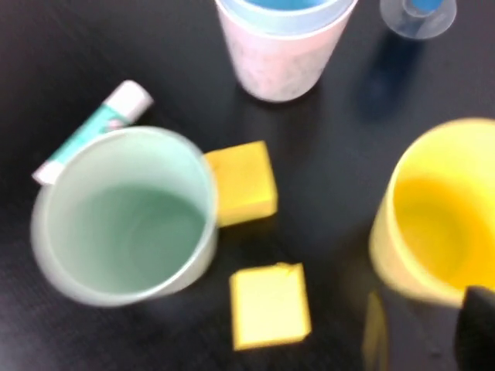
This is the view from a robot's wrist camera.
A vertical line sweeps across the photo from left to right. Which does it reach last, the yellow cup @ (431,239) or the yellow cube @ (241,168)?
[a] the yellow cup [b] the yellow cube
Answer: a
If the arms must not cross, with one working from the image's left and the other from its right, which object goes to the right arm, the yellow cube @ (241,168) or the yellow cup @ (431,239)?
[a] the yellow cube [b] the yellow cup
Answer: b
